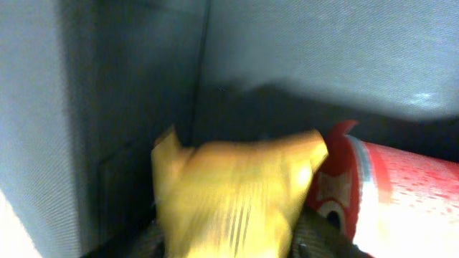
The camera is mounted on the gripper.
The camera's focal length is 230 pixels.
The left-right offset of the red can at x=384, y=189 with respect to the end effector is 5.1cm right.
